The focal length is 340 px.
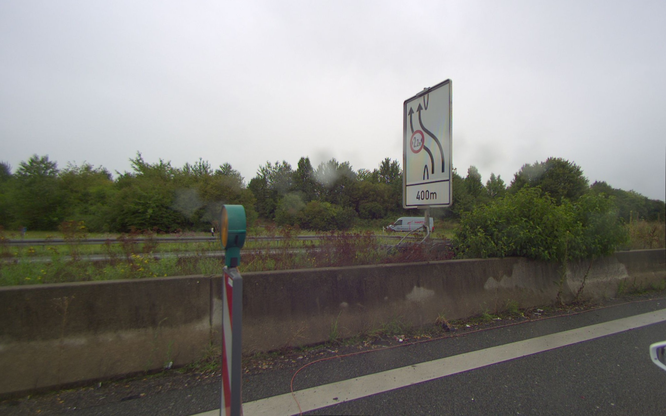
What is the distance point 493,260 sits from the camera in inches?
213

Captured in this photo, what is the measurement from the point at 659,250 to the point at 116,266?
1082 centimetres

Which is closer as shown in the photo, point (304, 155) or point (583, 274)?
point (583, 274)

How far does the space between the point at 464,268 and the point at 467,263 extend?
0.09 meters

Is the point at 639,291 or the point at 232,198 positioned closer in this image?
the point at 639,291

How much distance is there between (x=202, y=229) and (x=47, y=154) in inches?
696

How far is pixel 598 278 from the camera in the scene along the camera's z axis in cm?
654

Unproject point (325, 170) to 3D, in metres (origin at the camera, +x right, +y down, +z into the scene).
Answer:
(-1.94, -7.18, 63.00)

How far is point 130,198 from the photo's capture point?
29.3 m

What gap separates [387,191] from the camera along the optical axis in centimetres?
6172

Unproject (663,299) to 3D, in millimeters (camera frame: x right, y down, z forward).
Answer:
(5887, 1538, 6134)

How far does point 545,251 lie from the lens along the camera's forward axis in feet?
18.6

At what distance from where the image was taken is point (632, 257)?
23.9ft

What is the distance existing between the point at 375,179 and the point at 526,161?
89.0ft

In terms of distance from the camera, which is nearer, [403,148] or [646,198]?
[403,148]

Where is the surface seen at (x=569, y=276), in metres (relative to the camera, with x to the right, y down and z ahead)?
(4.24, 1.14, 6.20)

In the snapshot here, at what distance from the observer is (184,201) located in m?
32.0

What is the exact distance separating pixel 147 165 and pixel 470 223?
121 ft

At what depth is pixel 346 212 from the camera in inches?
1590

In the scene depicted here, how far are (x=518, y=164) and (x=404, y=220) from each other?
3031cm

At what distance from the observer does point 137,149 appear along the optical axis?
114 ft

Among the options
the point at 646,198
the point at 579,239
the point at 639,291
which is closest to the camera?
the point at 579,239

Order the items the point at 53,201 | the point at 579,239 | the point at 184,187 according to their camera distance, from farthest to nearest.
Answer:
the point at 53,201 → the point at 184,187 → the point at 579,239
